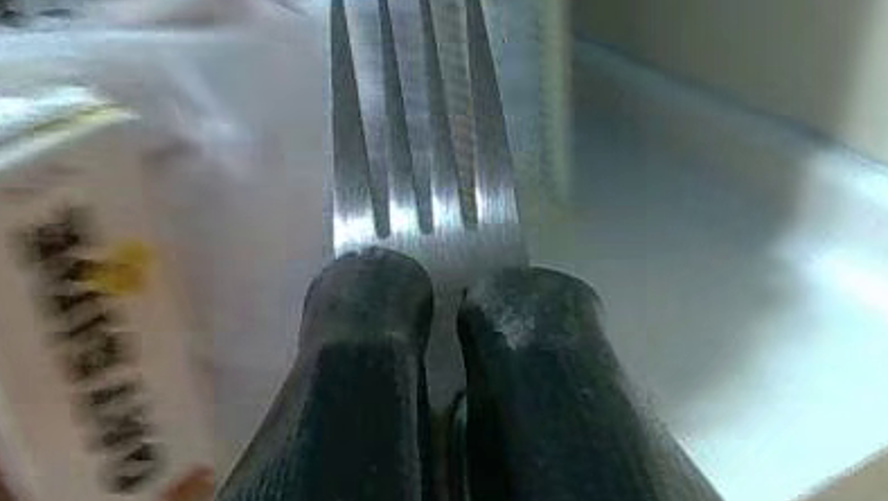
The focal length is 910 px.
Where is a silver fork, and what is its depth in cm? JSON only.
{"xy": [456, 224], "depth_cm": 11.2}
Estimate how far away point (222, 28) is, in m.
0.202
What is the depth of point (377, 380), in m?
0.073
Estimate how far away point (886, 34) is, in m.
0.259
